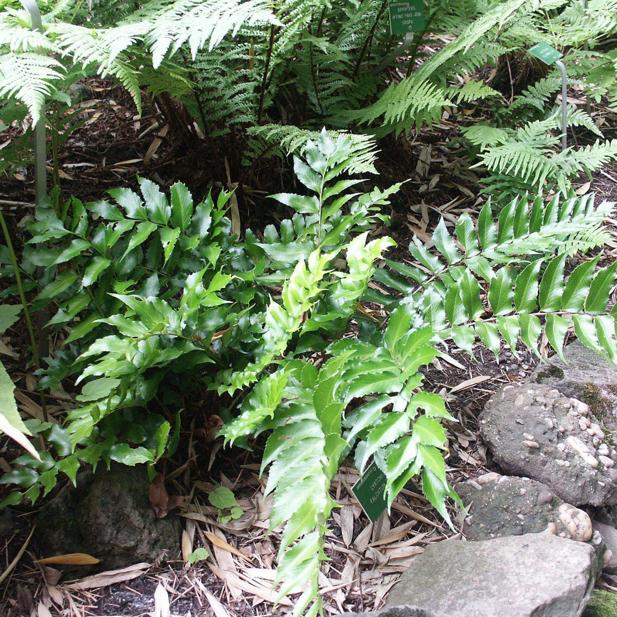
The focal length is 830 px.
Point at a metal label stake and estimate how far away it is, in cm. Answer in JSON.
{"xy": [549, 60], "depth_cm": 174.6}
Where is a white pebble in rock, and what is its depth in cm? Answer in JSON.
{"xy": [576, 522], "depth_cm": 128.1}
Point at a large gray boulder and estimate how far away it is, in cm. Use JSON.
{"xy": [108, 521], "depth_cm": 117.6}
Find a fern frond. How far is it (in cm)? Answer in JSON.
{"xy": [302, 136], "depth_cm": 140.6}
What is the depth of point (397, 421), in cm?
100.1
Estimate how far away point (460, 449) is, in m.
1.416
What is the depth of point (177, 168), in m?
1.676
